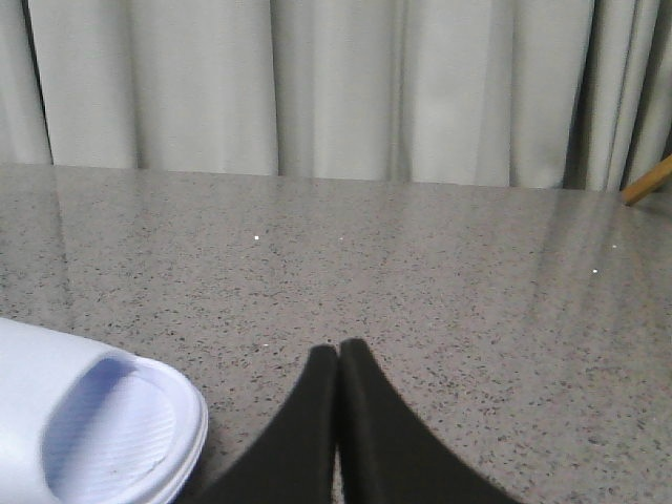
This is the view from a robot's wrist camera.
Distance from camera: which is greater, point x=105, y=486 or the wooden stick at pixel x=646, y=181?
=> wooden stick at pixel x=646, y=181
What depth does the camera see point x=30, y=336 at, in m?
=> 0.215
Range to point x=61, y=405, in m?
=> 0.185
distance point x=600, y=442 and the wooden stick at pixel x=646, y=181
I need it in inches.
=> 17.6
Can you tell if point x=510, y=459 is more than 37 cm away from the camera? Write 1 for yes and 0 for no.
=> 0
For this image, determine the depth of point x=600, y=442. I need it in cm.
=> 23.8
